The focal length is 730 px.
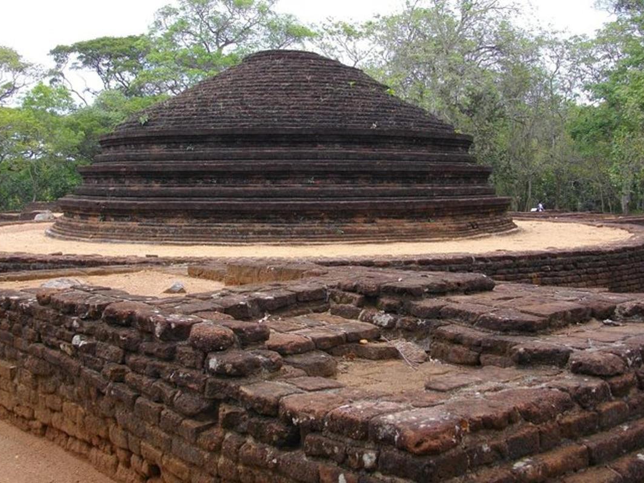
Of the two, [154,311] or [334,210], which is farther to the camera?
[334,210]

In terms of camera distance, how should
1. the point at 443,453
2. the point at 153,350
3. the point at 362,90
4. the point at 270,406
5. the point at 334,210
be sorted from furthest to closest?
the point at 362,90 > the point at 334,210 > the point at 153,350 > the point at 270,406 > the point at 443,453

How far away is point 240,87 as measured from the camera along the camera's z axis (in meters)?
14.8

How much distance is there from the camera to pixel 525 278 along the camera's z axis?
9442mm

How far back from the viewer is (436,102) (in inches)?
1028

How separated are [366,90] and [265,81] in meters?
2.09

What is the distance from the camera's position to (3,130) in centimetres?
2817

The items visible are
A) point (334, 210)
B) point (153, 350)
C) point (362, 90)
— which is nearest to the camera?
point (153, 350)

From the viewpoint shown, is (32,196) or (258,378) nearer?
(258,378)

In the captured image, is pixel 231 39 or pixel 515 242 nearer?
pixel 515 242

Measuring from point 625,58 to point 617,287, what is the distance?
70.8 feet

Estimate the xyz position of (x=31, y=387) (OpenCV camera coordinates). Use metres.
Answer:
(-1.88, 0.95, 4.70)

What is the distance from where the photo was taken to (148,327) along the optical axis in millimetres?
3772

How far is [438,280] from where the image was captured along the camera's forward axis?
4805mm

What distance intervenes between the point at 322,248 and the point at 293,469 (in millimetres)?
9226

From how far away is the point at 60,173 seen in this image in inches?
1336

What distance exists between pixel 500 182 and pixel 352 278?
85.9ft

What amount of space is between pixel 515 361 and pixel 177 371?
5.35 feet

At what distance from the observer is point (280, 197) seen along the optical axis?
12852mm

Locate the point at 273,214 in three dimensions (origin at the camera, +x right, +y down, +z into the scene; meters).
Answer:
(-0.84, -0.48, 12.70)

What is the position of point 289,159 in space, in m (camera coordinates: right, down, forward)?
(-0.59, -1.49, 13.16)

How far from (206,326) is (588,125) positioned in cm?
2728

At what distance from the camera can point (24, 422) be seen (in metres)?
4.75
